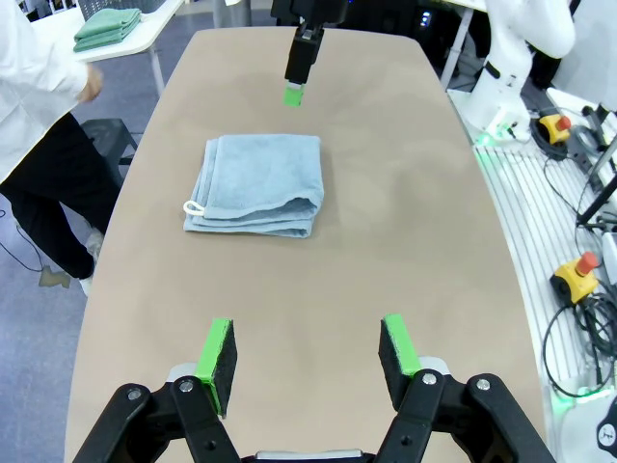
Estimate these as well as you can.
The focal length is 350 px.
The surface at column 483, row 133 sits 31.7 in from the camera.
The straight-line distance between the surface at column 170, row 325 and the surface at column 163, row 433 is 12.6 in.
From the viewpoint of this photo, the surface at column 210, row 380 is 3.9 in away.
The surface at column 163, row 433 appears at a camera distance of 3.6 in.
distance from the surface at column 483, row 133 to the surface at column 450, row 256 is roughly 20.6 in
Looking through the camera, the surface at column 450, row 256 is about 18.1 in away.
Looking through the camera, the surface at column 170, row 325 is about 15.2 in away.
